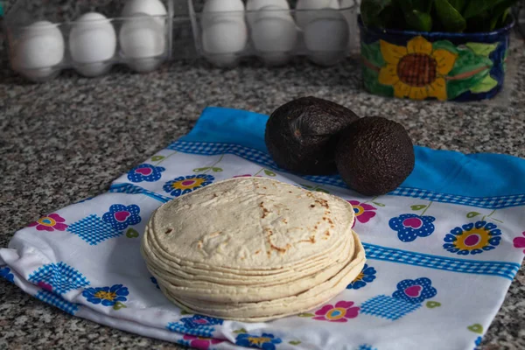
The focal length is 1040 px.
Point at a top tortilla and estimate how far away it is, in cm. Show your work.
Location: (251, 225)
Edge pixels: (150, 228), (353, 221)
Size in pixels = √((353 − 150)² + (228 − 221)²) = 203 px
Physical size ≈ 14.2 cm
Depth = focal length × physical size ÷ size in pixels = 1040 × 14.2 ÷ 203 = 72.7 cm
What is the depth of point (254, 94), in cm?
102.8
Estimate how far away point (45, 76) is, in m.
1.07
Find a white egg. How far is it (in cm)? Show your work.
Location: (92, 44)
Edge pixels: (91, 75), (94, 12)
Size in pixels = √((94 − 91)² + (75 − 12)²) = 63 px
Physical size ≈ 6.3 cm
Depth = focal length × physical size ÷ size in pixels = 1040 × 6.3 ÷ 63 = 104.0 cm
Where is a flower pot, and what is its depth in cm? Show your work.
Location: (434, 64)
Edge pixels: (362, 62), (504, 64)
Size in pixels = √((504 − 362)² + (64 − 62)²) = 142 px
Physical size ≈ 13.1 cm
Depth = focal length × physical size ÷ size in pixels = 1040 × 13.1 ÷ 142 = 95.9 cm
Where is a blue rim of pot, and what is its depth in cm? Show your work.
Location: (438, 32)
Edge pixels: (360, 27), (508, 31)
Size in pixels = √((508 − 360)² + (31 − 27)²) = 148 px
Physical size ≈ 13.3 cm
Depth = focal length × physical size ÷ size in pixels = 1040 × 13.3 ÷ 148 = 93.5 cm
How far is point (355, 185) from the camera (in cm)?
81.8
